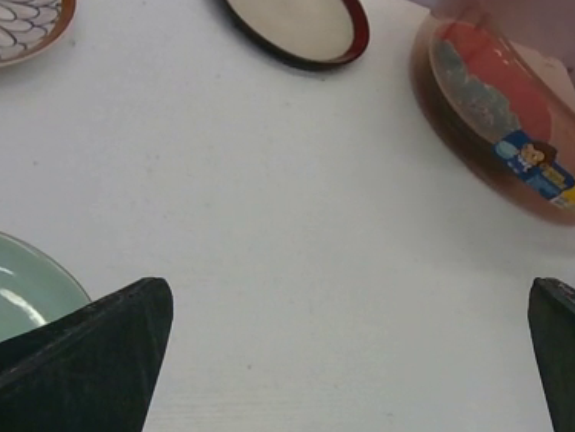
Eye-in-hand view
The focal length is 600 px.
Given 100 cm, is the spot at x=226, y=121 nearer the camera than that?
yes

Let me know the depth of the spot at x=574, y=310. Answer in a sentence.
The camera is separated from the spot at x=574, y=310 by 11.3 cm.

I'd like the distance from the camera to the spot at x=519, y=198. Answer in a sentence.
The spot at x=519, y=198 lies at roughly 68.8 cm from the camera.

